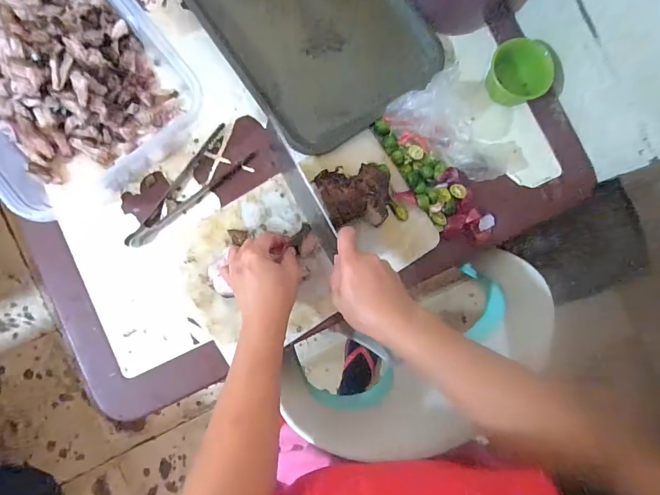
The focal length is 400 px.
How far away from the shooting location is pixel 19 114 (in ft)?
1.578

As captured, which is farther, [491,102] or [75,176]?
[491,102]

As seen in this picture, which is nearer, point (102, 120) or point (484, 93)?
point (102, 120)

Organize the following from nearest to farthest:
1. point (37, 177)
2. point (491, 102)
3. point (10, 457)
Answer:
point (37, 177) → point (491, 102) → point (10, 457)

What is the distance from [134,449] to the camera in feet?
3.787

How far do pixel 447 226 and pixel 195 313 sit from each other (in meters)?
0.354

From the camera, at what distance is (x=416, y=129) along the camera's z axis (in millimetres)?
531

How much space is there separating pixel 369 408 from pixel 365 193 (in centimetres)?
27.3

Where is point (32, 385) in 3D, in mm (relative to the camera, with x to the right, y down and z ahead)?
(-832, 387, 1114)

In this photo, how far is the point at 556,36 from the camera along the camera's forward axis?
557mm

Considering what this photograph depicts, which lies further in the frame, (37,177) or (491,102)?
(491,102)

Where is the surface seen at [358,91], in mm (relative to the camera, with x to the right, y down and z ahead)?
(41, -221, 563)

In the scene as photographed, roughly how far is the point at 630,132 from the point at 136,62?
0.650 meters

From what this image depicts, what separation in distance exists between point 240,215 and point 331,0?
1.094 feet

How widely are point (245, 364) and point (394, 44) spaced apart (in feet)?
1.578

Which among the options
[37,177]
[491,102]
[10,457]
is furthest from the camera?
[10,457]

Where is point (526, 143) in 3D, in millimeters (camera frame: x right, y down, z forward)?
(282, -149, 573)

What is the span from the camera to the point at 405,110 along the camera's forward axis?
0.527 m

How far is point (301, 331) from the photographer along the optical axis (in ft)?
1.706

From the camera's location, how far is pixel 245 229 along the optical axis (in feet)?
1.717

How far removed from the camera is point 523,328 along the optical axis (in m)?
0.481

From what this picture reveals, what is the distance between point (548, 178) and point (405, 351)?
363 millimetres

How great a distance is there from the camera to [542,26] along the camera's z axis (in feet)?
1.854
